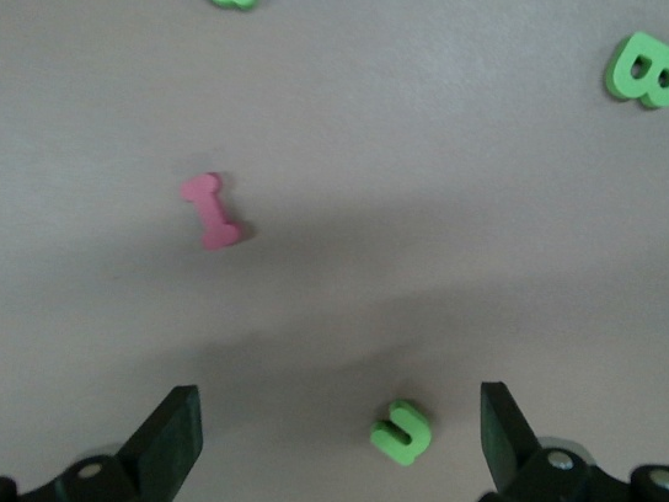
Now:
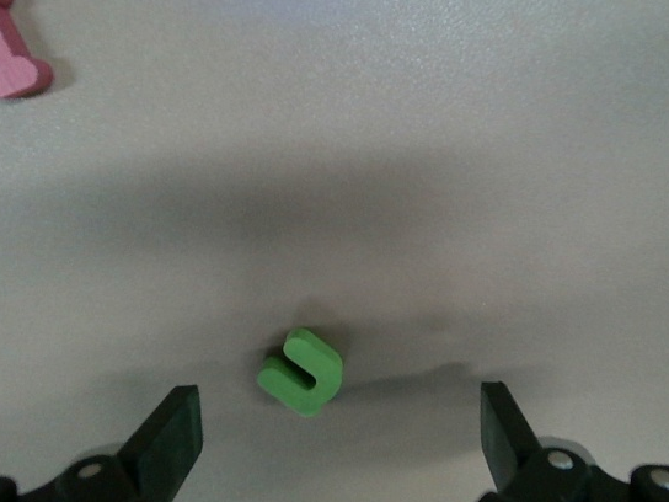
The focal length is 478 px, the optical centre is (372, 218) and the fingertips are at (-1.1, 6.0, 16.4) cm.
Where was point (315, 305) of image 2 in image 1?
[410, 384]
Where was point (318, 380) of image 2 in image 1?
[413, 438]
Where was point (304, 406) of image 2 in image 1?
[403, 457]
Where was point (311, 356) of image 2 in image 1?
[409, 420]
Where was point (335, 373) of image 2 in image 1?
[425, 433]
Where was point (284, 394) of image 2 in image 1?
[389, 449]
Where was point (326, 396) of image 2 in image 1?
[419, 450]
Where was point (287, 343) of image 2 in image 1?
[392, 412]
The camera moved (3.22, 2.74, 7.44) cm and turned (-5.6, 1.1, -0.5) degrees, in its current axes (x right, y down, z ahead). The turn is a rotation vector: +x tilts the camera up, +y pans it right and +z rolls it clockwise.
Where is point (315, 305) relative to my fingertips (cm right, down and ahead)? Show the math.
In image 1: (410, 384)
Lens distortion: small
With the camera's turn undone = (410, 384) rotated by (5.6, -1.1, 0.5) degrees = (399, 333)
Disparity in x = 399 − 315 = 84 px
Pixels from centre = 399 − 372 = 27 px
Depth = (focal length × move right − pixels from centre × move ahead) ÷ disparity = (478 × 3.22 − 27 × 7.44) ÷ 84 = (1539.16 − 200.88) ÷ 84 = 1338.28 ÷ 84 = 15.9 cm
Right of the camera = (x − centre x) × depth ÷ focal length = (315 − 372) × 15.9 ÷ 478 = -1.9 cm
Down from the camera = (y − centre y) × depth ÷ focal length = (305 − 218) × 15.9 ÷ 478 = 2.9 cm
Offset = (right, down, depth) − fingertips = (-1.9, 2.9, 15.9) − (-1.1, 6.0, 16.4) = (-0.8, -3.1, -0.5) cm
Between the fingers? no
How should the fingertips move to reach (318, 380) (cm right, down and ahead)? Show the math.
In image 1: (413, 438)
Lens distortion: small
With the camera's turn undone = (413, 438) rotated by (5.6, -1.1, 0.5) degrees = (401, 384)
Disparity in x = 401 − 318 = 83 px
Pixels from centre = 401 − 372 = 29 px
Depth = (focal length × move right − pixels from centre × move ahead) ÷ disparity = (478 × 3.22 − 29 × 7.44) ÷ 83 = (1539.16 − 215.76) ÷ 83 = 1323.4 ÷ 83 = 15.9 cm
Right of the camera = (x − centre x) × depth ÷ focal length = (318 − 372) × 15.9 ÷ 478 = -1.8 cm
Down from the camera = (y − centre y) × depth ÷ focal length = (380 − 218) × 15.9 ÷ 478 = 5.4 cm
Offset = (right, down, depth) − fingertips = (-1.8, 5.4, 15.9) − (-1.1, 6.0, 16.4) = (-0.7, -0.6, -0.5) cm
Between the fingers? yes
